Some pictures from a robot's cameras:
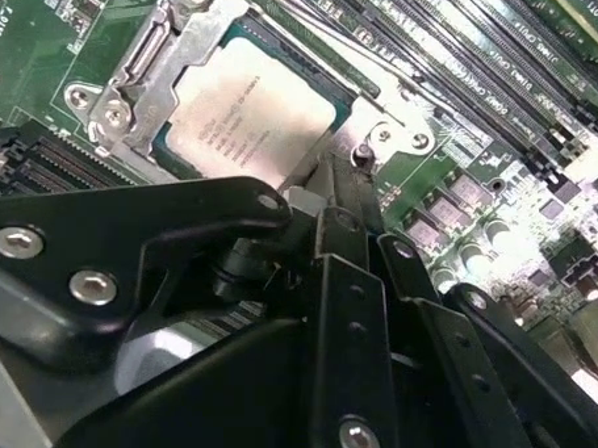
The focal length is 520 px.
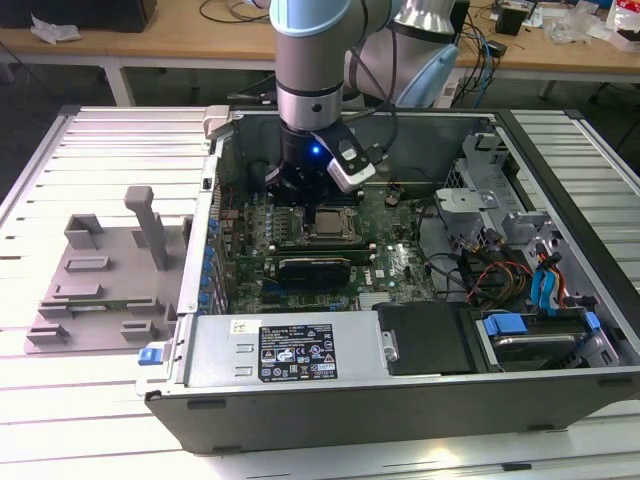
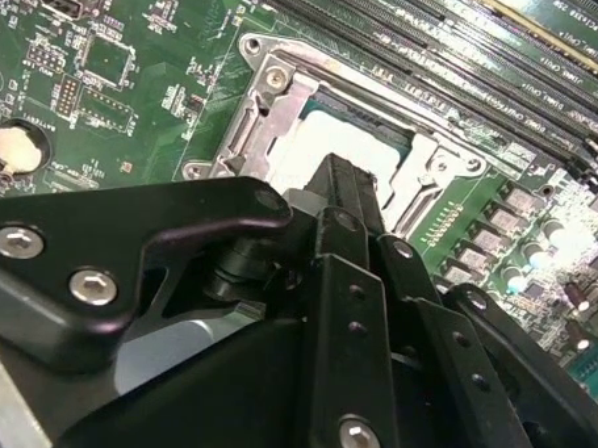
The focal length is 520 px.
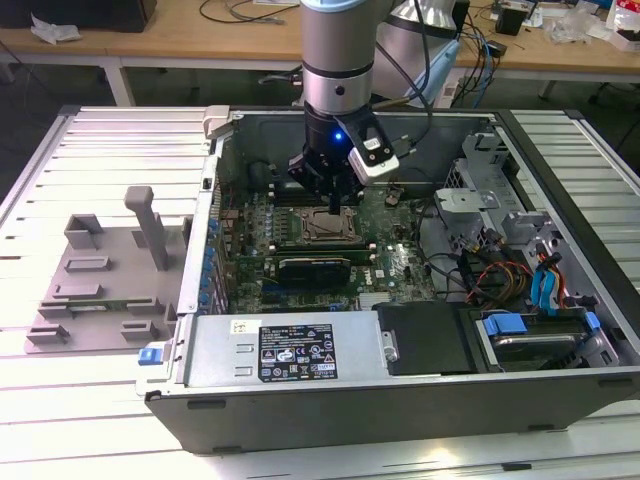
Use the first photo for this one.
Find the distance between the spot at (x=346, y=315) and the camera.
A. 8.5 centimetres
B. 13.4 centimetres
A. 8.5 centimetres
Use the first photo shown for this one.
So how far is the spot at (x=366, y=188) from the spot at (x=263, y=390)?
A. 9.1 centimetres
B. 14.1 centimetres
A. 9.1 centimetres
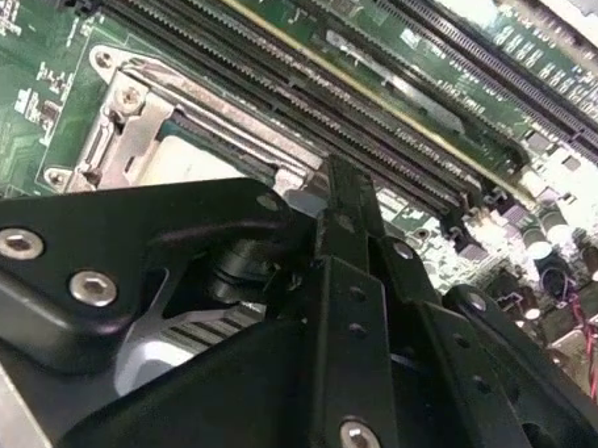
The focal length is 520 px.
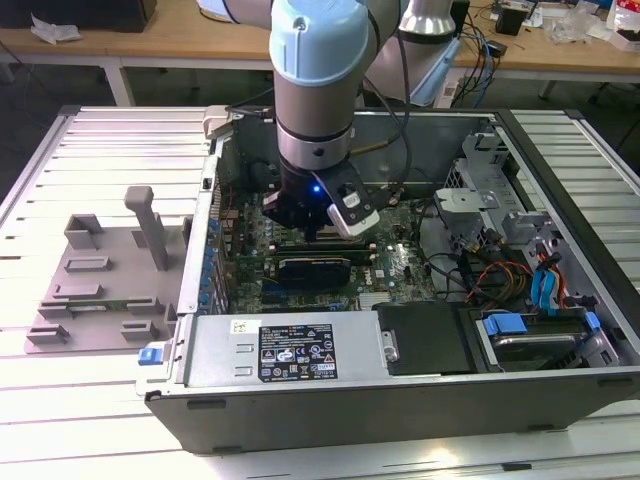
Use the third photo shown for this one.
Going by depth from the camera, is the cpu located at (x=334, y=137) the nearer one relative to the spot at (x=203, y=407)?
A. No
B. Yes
A. No
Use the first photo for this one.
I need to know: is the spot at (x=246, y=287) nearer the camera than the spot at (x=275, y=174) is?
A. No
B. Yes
B. Yes
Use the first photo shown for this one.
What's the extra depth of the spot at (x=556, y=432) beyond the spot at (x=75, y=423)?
3.1 centimetres
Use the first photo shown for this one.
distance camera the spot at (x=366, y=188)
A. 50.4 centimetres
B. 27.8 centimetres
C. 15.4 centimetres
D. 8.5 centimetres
C. 15.4 centimetres
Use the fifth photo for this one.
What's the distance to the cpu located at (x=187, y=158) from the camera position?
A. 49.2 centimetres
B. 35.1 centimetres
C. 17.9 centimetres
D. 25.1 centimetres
C. 17.9 centimetres
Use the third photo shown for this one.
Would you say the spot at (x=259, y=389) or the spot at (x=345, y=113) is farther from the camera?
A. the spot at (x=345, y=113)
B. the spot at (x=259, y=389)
A. the spot at (x=345, y=113)
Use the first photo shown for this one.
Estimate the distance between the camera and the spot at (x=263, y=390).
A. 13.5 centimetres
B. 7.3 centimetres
B. 7.3 centimetres
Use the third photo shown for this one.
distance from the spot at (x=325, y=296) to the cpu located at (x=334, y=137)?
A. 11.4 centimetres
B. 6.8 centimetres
A. 11.4 centimetres
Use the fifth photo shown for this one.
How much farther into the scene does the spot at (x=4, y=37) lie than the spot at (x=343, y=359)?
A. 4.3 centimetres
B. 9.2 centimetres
B. 9.2 centimetres
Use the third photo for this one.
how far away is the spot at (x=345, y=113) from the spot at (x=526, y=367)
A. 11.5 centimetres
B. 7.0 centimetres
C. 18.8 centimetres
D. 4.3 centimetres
A. 11.5 centimetres
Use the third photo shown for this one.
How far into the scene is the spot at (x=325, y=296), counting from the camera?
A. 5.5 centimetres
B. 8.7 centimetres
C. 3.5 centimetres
B. 8.7 centimetres
